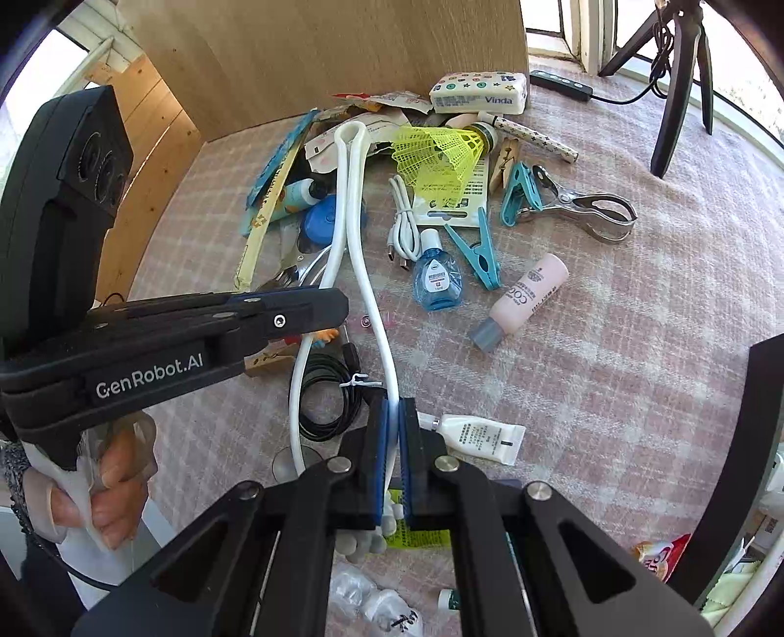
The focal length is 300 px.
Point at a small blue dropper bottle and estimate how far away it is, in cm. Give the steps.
Pixel: (436, 273)
Edges: (414, 269), (458, 269)
Apparent size = 458 - 414 = 44 px
True size ≈ 2.8 cm
Distance = focal length × true size / apparent size = 300 × 2.8 / 44 = 19.1 cm
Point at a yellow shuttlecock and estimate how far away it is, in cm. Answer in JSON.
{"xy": [436, 160], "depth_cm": 20.6}
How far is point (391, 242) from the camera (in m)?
0.193
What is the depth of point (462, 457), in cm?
16.3
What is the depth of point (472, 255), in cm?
18.0
